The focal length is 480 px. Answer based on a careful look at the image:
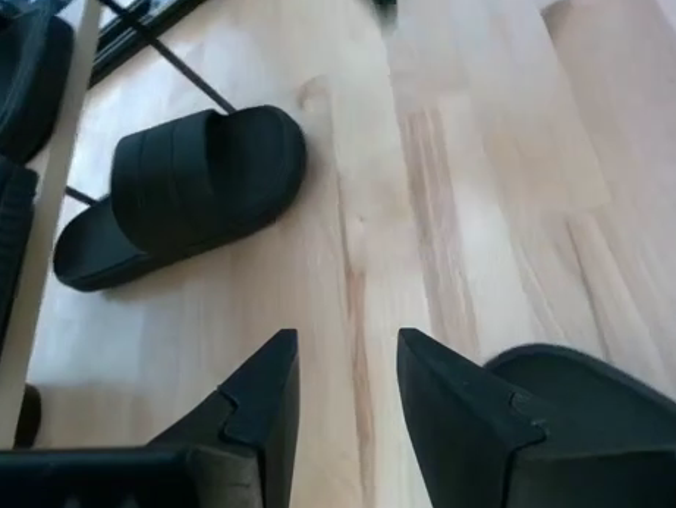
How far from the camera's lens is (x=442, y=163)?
0.925ft

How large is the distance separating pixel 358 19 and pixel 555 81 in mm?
170

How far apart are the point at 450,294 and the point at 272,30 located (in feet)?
1.012

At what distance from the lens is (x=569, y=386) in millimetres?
196

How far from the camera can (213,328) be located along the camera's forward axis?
327 mm

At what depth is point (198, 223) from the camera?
0.330 meters

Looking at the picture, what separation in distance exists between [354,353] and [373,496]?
0.072m

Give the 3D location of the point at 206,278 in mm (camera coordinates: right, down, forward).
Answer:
(-99, 18, 350)

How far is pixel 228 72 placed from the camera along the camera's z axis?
440 mm

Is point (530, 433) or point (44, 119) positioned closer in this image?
point (530, 433)

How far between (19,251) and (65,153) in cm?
8.2

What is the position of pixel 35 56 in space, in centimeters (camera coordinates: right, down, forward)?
(-14.6, -9.6, 22.0)

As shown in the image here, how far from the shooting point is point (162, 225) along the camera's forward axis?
1.092 ft

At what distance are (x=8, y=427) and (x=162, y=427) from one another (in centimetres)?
15.6

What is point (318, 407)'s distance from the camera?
0.262 metres

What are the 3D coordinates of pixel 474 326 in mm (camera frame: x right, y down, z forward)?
(66, 36, 237)

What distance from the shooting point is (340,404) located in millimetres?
256

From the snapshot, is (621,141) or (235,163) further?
(235,163)

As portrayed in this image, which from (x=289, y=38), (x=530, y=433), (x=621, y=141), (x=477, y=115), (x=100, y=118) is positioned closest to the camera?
(x=530, y=433)

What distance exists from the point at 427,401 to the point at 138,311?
0.342 meters

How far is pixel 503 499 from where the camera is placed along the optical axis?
0.063 m

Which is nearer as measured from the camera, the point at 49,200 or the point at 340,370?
the point at 49,200

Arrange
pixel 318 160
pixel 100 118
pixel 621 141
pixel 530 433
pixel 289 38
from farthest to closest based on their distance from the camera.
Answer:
pixel 100 118, pixel 289 38, pixel 318 160, pixel 621 141, pixel 530 433
